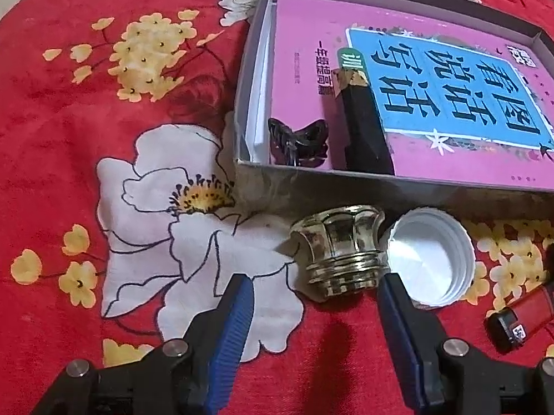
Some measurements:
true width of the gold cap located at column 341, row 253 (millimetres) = 37
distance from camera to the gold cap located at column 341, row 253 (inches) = 5
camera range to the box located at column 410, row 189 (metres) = 0.15
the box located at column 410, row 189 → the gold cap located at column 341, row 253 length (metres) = 0.04
